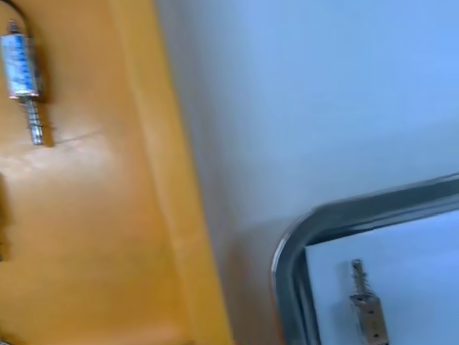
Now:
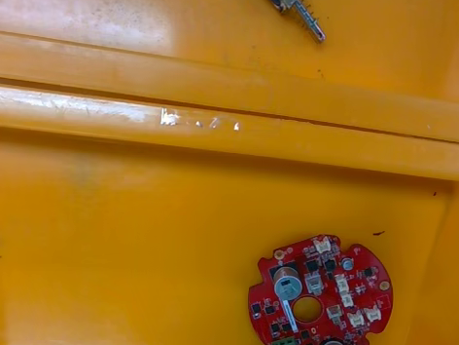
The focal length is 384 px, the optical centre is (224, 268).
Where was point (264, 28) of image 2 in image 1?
out of view
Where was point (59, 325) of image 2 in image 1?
out of view
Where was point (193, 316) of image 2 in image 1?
out of view
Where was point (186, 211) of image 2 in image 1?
out of view
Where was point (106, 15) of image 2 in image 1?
out of view
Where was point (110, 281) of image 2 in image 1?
out of view
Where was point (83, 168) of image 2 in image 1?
out of view
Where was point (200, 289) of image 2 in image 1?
out of view
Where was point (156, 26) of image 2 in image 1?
out of view
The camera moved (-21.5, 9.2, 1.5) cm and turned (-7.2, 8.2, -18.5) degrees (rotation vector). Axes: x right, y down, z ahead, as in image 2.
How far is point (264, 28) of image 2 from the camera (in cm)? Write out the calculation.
Match in image 1: out of view, so can't triangulate
Estimated depth: about 19.9 cm
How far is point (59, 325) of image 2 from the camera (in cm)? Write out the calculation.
Match in image 1: out of view, so can't triangulate
Estimated depth: about 24.6 cm
